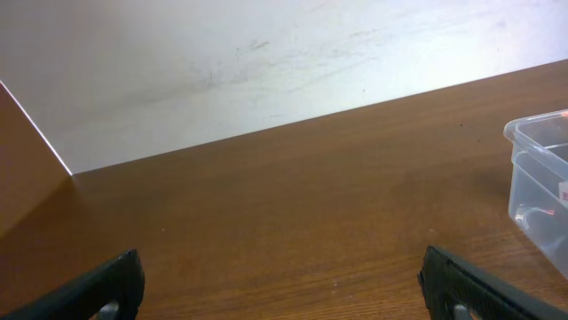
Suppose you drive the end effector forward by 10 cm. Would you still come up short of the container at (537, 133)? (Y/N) Y
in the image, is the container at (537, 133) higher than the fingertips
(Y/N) Y
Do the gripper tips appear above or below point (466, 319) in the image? above
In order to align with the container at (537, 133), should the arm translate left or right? right
